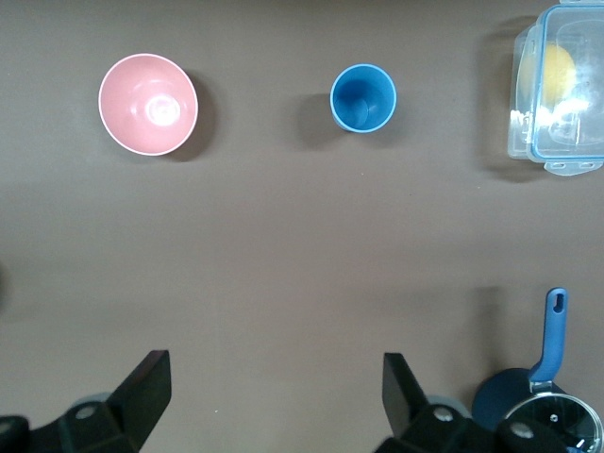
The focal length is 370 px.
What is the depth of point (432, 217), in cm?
59.2
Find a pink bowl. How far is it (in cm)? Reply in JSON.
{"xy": [147, 99], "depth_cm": 54.3}
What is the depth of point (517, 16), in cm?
54.9
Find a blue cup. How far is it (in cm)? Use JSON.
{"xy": [363, 92], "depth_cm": 53.4}
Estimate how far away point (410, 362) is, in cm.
63.0
